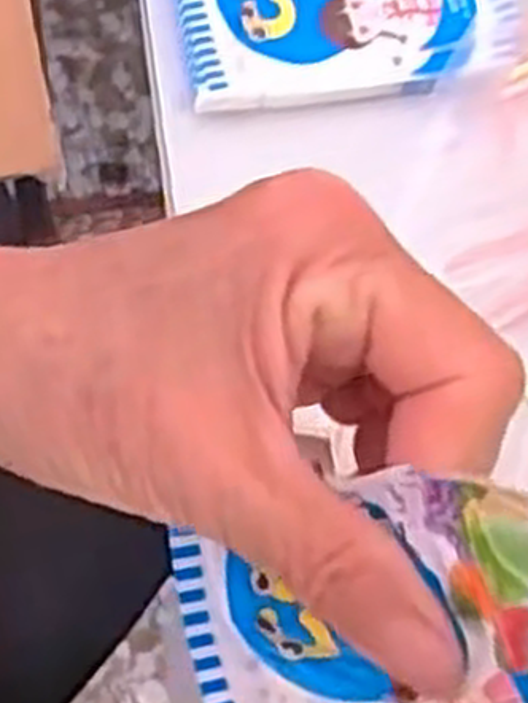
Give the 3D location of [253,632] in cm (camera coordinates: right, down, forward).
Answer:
(-0.3, 5.5, 26.1)

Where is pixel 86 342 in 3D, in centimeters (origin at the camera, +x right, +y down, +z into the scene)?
(-3.2, -0.2, 22.8)

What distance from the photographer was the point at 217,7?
1.338 ft

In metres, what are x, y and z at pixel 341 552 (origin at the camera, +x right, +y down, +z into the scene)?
(0.013, 0.034, 0.229)

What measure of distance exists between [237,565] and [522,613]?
0.218ft

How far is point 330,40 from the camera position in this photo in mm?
414

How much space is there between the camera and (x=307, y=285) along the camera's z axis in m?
0.23

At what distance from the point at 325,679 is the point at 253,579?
0.97 inches

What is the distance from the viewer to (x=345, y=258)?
0.23 meters

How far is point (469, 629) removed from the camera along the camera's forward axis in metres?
0.23

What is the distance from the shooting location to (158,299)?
0.23 meters

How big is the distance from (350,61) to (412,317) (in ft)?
0.67

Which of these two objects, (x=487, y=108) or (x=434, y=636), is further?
(x=487, y=108)

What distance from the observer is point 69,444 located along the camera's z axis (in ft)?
0.76

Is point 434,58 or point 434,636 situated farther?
point 434,58

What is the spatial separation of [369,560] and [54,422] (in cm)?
6.0

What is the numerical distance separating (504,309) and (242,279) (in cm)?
18.8

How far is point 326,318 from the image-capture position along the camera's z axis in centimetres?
22.9

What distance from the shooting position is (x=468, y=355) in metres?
0.23

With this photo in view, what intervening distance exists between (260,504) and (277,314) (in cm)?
3.3
